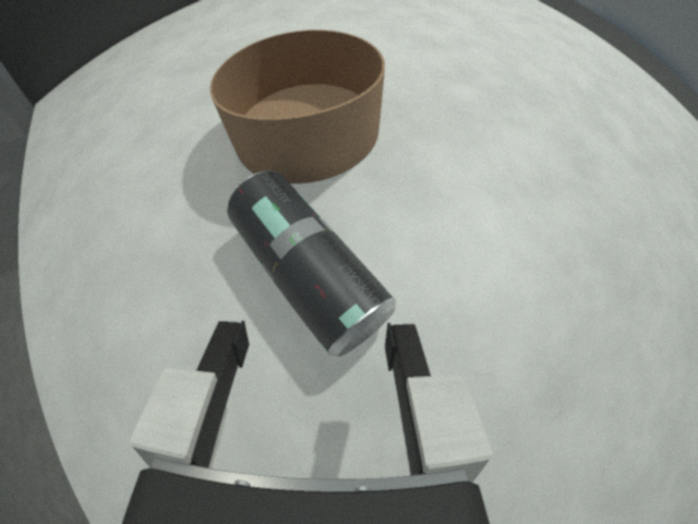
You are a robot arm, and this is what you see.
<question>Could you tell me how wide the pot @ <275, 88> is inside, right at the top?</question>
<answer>0.15 meters.</answer>
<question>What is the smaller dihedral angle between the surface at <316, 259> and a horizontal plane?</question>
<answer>2°.</answer>
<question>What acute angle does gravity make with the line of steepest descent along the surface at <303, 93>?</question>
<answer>90°.</answer>
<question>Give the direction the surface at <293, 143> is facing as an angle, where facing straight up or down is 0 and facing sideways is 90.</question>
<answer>89°.</answer>
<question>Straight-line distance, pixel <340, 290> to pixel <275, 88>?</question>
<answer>0.27 meters.</answer>
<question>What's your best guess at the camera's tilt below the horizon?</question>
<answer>65°.</answer>
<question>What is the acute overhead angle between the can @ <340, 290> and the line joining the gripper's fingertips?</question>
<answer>52°.</answer>
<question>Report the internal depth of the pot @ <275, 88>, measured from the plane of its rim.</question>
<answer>0.07 meters.</answer>
